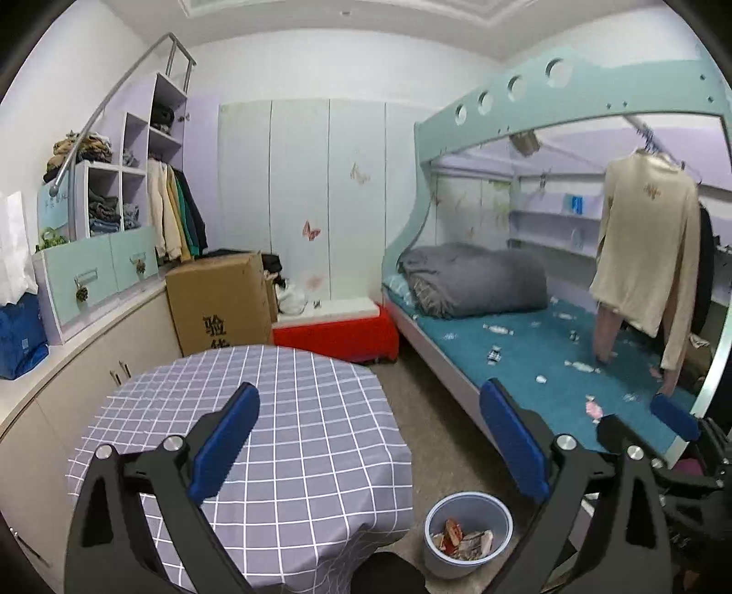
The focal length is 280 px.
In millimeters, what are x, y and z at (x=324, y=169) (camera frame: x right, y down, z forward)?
(-302, -917, 1720)

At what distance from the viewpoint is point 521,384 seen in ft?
2.913

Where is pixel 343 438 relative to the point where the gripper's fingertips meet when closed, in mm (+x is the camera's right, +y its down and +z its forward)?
(-36, 155, 237)

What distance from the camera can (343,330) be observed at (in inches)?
67.68

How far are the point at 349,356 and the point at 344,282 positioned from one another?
1.775 feet

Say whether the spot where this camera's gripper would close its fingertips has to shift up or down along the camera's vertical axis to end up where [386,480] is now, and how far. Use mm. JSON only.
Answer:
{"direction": "down", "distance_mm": 187}

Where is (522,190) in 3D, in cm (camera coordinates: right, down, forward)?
(130.8, -98.3, 199.7)

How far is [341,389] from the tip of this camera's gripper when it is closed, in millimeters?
372

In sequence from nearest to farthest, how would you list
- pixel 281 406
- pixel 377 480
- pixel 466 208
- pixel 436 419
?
pixel 377 480 → pixel 281 406 → pixel 436 419 → pixel 466 208

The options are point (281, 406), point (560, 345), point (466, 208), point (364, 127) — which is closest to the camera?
point (281, 406)

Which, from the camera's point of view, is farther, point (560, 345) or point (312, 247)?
point (312, 247)

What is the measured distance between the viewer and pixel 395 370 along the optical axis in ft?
5.959

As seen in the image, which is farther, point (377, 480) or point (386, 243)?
point (386, 243)

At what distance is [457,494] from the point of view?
2.119ft

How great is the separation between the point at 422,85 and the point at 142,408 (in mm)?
2439

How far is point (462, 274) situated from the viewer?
1.508 m

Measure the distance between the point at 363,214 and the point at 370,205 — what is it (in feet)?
0.252

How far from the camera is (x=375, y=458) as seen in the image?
1.090ft

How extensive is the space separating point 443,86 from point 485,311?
5.908ft

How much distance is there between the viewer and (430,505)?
85.4 cm

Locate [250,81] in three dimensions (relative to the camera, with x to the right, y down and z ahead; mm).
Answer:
(-837, -1586, 1375)

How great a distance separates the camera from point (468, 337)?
1.280 m

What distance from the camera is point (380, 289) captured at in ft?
6.822

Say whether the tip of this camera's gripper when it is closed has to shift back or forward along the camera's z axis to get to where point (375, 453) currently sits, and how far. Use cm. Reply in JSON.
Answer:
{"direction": "forward", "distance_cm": 20.9}

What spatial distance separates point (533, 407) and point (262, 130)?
2.107 metres

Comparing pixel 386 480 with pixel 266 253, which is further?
pixel 266 253

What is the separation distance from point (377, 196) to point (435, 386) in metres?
1.321
